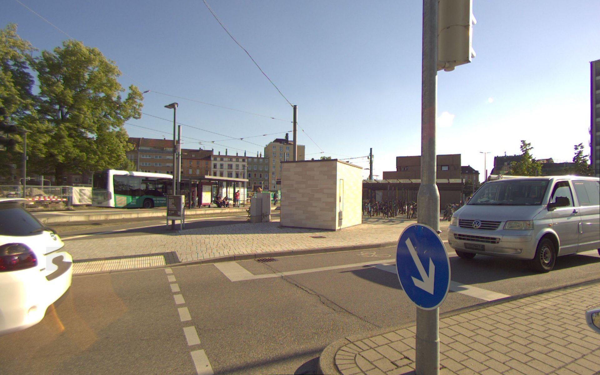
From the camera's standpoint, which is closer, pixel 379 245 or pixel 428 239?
pixel 379 245

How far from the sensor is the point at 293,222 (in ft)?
44.6

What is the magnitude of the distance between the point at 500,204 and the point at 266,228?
7.99 m

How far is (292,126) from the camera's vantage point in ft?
66.0

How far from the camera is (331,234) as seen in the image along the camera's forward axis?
10.9 meters

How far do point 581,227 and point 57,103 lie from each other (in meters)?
56.7

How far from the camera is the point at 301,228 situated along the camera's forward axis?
41.1 feet

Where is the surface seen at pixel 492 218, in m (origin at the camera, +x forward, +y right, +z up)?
(6.50, 4.03, -0.58)

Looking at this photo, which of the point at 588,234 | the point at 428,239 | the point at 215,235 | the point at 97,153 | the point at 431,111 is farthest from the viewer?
the point at 97,153

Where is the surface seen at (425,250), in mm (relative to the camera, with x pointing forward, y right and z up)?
(8127, 3251, -1550)

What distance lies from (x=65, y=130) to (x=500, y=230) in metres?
45.7

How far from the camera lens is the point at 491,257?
7.14 metres

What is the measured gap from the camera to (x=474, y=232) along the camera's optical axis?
693 centimetres

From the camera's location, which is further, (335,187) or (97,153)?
(97,153)

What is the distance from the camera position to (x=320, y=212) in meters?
13.0

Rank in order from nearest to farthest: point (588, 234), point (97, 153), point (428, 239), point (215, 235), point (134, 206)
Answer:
point (588, 234)
point (215, 235)
point (428, 239)
point (134, 206)
point (97, 153)

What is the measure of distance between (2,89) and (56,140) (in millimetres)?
6611

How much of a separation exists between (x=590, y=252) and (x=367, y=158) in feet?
98.4

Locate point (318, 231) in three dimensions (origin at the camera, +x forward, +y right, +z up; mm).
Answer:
(11748, 608, -1539)

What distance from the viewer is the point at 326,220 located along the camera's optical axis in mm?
12897

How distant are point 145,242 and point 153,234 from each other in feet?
4.30

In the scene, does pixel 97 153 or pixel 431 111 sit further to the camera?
pixel 97 153

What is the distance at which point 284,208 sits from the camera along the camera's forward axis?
544 inches
